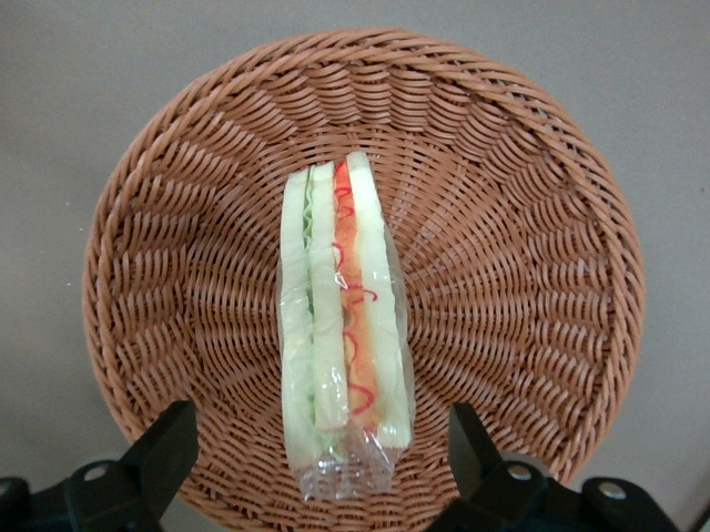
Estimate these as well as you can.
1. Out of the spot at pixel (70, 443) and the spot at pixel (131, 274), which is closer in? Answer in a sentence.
In the depth comparison of the spot at pixel (70, 443) and the spot at pixel (131, 274), the closer one is the spot at pixel (131, 274).
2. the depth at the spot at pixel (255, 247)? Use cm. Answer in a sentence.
The spot at pixel (255, 247) has a depth from the camera of 26.0 centimeters.
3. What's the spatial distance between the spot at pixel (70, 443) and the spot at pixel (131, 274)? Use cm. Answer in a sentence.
The distance from the spot at pixel (70, 443) to the spot at pixel (131, 274) is 16.1 centimeters.
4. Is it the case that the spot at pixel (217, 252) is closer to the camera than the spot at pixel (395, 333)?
no
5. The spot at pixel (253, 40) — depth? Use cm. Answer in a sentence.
The camera depth at the spot at pixel (253, 40) is 24.8 centimeters.
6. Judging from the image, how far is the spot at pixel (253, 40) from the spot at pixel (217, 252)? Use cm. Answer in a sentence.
The 3D distance between the spot at pixel (253, 40) and the spot at pixel (217, 252) comes to 12.6 centimeters.
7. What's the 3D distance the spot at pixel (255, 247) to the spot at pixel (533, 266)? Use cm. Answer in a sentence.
The distance from the spot at pixel (255, 247) to the spot at pixel (533, 266) is 16.8 centimeters.
